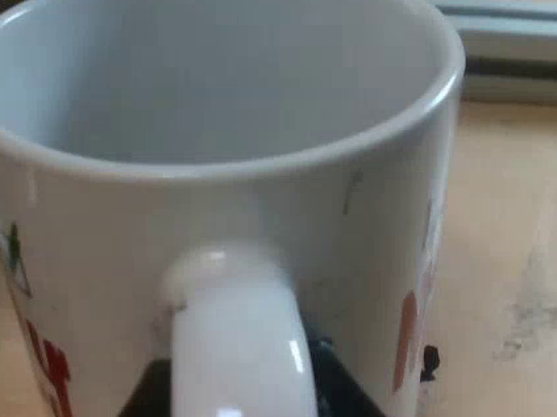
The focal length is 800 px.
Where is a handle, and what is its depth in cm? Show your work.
Pixel: (244, 388)
Edges: (171, 391), (313, 385)
Size in pixels = sqrt((313 - 171)^2 + (391 - 385)^2) = 142 px
Real size ≈ 1.6 cm
Distance from the camera = focal length * real size / size in pixels = 800 * 1.6 / 142 = 9.0 cm
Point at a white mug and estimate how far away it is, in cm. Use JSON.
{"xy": [211, 141], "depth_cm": 18.1}
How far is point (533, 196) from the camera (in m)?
0.265
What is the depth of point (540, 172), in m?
0.276
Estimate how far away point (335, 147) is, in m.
0.109
